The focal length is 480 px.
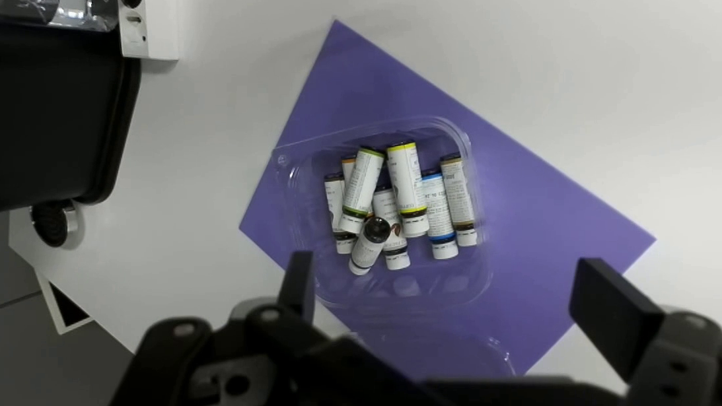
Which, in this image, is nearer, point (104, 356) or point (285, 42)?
point (285, 42)

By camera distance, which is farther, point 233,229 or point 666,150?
point 233,229

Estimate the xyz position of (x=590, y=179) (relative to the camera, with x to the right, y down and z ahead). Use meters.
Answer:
(0.177, -0.018, 0.378)

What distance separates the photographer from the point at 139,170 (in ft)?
2.052

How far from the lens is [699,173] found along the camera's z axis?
34.5 centimetres

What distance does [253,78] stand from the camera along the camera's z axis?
20.04 inches

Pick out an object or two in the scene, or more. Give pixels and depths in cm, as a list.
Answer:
- lid (445, 350): 47.0 cm
- black box (22, 116): 52.2 cm
- white power strip (158, 16): 51.8 cm

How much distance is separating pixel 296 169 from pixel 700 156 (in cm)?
34.6

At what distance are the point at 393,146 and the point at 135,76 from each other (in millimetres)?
366

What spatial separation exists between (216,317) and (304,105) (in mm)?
305

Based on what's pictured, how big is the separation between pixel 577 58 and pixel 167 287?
0.555 m

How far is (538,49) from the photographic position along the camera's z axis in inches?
14.83

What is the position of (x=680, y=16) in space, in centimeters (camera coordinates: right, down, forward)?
(21.4, -12.5, 33.2)

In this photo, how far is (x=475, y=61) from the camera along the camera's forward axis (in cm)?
40.0

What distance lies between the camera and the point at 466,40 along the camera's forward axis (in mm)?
400

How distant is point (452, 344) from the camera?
1.524 ft

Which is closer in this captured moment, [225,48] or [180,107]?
[225,48]

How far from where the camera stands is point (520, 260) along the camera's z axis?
41.6 centimetres
